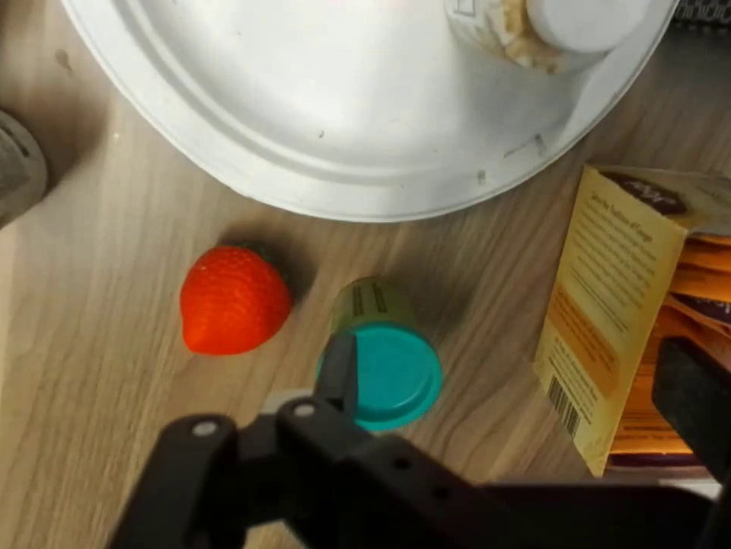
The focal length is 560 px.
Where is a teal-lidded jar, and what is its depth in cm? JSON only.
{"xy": [398, 364], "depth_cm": 22.3}
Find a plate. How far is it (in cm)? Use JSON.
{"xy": [330, 104], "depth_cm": 22.2}
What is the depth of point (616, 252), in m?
0.21
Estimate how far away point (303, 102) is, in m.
0.22
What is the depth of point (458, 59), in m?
0.22
